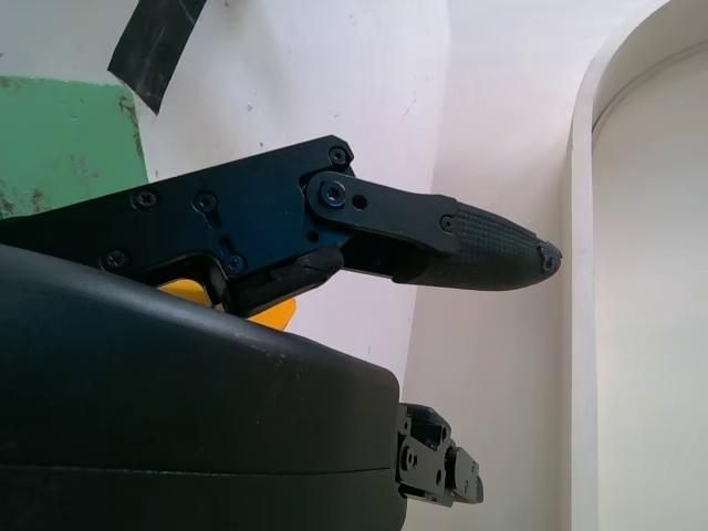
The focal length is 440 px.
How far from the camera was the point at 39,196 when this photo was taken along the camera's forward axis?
120mm

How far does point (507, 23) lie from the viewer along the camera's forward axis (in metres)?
1.240

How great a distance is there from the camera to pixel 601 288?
784 mm

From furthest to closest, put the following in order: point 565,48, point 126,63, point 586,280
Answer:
point 565,48, point 586,280, point 126,63

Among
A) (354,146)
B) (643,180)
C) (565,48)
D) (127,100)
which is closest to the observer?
(127,100)

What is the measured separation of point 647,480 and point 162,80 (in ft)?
2.547

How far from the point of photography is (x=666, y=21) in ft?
2.843

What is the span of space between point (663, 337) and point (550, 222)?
29.4 centimetres

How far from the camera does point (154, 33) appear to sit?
0.194 m

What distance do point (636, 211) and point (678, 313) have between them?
8.68 inches

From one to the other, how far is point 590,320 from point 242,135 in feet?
1.624

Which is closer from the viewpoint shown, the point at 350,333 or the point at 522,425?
the point at 350,333

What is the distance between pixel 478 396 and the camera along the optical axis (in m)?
0.683

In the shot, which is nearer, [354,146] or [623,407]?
[354,146]

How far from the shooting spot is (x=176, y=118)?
21.3 centimetres

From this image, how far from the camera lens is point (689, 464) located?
619 mm

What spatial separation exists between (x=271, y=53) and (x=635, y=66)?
993 mm

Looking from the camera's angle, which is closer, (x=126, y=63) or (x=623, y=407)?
(x=126, y=63)

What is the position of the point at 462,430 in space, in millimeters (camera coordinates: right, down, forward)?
(152, 251, 662)

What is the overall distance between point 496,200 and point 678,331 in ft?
1.372

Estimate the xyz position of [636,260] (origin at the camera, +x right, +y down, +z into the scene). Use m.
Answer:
(0.497, -0.011, 0.785)

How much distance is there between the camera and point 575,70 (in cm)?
107.7

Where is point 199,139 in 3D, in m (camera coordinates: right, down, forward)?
(-0.087, -0.067, 0.230)
